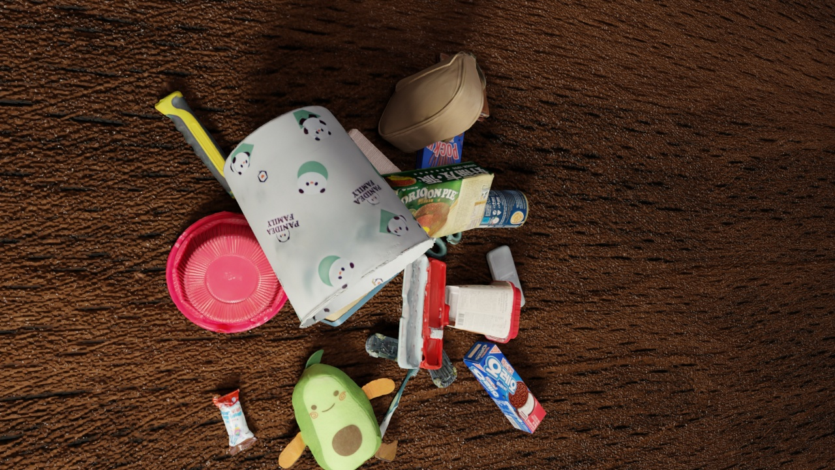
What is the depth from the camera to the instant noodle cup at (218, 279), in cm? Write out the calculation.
Edges: (193, 223), (249, 329)
Physical size parallel to the image plane ≈ 18.3 cm
Size in pixels = √((249 − 193)² + (329 − 223)²) = 120 px
Focal length ≈ 600 px
Depth = focal length × physical size / size in pixels = 600 × 18.3 / 120 = 91.5 cm
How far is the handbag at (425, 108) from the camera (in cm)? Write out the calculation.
Edges: (378, 131), (485, 81)
Physical size parallel to the image plane ≈ 20.6 cm
Size in pixels = √((485 − 378)² + (131 − 81)²) = 118 px
Depth = focal length × physical size / size in pixels = 600 × 20.6 / 118 = 104.7 cm
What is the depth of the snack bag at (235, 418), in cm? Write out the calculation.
Edges: (225, 394), (243, 450)
Physical size parallel to the image plane ≈ 9.2 cm
Size in pixels = √((243 − 225)² + (450 − 394)²) = 59 px
Depth = focal length × physical size / size in pixels = 600 × 9.2 / 59 = 93.6 cm
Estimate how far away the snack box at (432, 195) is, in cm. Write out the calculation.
Edges: (392, 188), (492, 174)
Physical size parallel to the image plane ≈ 17.6 cm
Size in pixels = √((492 − 392)² + (188 − 174)²) = 101 px
Depth = focal length × physical size / size in pixels = 600 × 17.6 / 101 = 104.6 cm
